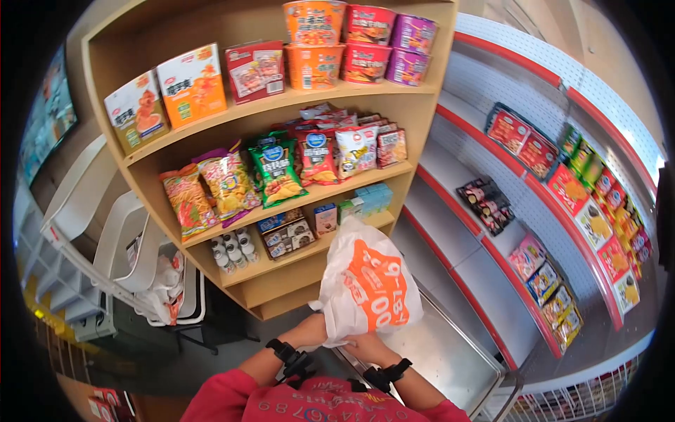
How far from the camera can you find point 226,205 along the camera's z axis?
0.524m

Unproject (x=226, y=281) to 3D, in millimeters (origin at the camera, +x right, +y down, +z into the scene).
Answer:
(-480, 263, 755)

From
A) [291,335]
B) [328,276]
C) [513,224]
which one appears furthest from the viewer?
[513,224]

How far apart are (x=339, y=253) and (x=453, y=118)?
0.636 metres

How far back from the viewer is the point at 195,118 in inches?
12.50

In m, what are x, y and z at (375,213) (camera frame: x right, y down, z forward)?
(0.145, -0.014, 1.019)

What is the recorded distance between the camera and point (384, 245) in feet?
1.707

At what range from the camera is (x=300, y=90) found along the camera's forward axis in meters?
0.405

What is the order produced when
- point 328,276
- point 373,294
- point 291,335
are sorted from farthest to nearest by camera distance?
point 328,276 > point 373,294 > point 291,335

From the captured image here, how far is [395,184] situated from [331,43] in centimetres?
66.2

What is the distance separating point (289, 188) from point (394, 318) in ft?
1.414

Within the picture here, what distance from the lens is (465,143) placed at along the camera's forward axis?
3.244 ft

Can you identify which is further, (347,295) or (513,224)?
(513,224)

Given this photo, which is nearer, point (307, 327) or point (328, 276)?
point (307, 327)

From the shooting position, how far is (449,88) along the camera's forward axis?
890 millimetres

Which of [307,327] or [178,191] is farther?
[178,191]

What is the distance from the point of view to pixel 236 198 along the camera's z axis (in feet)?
1.728

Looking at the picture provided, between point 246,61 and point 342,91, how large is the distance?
0.725ft

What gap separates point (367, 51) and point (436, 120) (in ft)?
2.820

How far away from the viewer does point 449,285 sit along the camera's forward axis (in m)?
1.313

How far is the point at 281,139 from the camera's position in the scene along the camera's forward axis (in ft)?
2.175

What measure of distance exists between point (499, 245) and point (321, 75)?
0.848 metres

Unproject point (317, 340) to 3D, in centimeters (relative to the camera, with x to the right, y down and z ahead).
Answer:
(-5.5, 25.1, 38.6)
